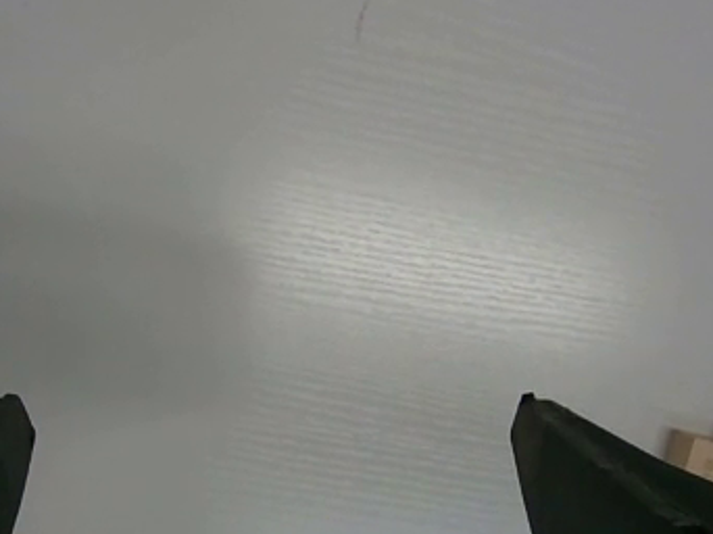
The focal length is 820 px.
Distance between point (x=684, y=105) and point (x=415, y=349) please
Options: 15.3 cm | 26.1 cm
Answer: 15.3 cm
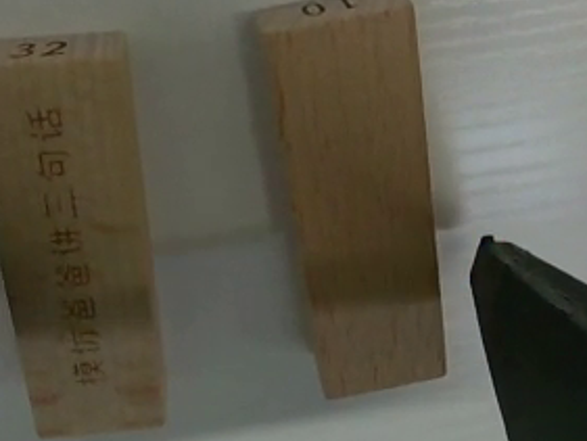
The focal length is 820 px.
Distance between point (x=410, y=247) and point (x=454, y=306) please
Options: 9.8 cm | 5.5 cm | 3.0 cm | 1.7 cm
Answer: 3.0 cm
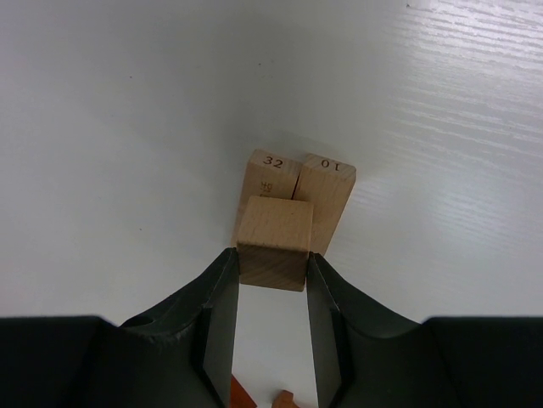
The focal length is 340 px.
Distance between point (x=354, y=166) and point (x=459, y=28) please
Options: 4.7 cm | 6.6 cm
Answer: 6.6 cm
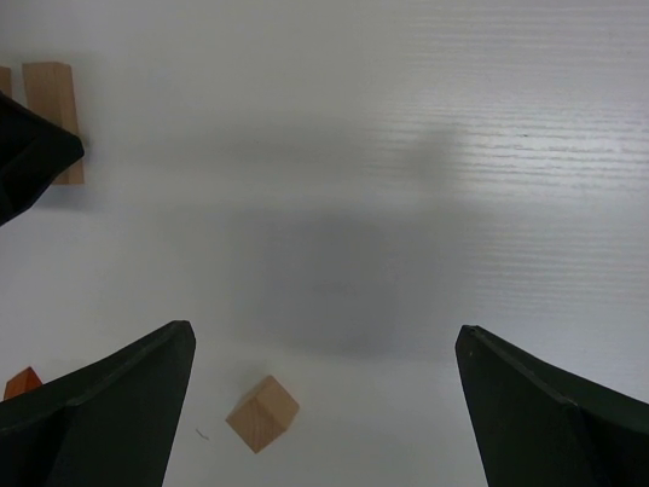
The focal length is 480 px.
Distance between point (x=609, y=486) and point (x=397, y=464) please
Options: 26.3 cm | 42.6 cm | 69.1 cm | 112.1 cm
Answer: 26.3 cm
